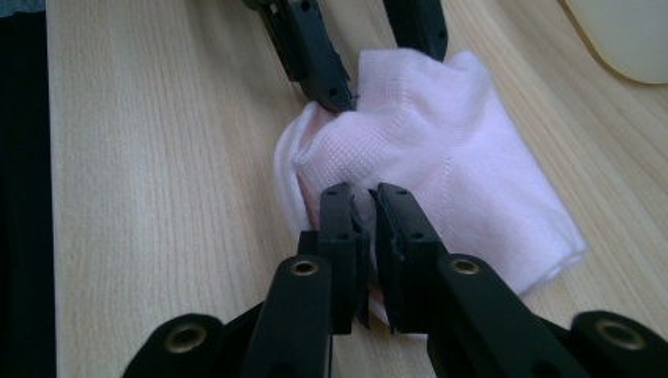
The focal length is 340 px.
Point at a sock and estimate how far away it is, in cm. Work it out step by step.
Location: (448, 158)
Endpoints: (292, 122), (552, 187)
Span in the image = √((552 - 292)² + (187 - 122)²) = 268 px
Real span ≈ 7.6 cm
Depth = focal length × real span / span in the image = 340 × 7.6 / 268 = 9.6 cm
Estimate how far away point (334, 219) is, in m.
0.077
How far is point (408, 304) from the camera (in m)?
0.073
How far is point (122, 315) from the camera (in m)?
0.099
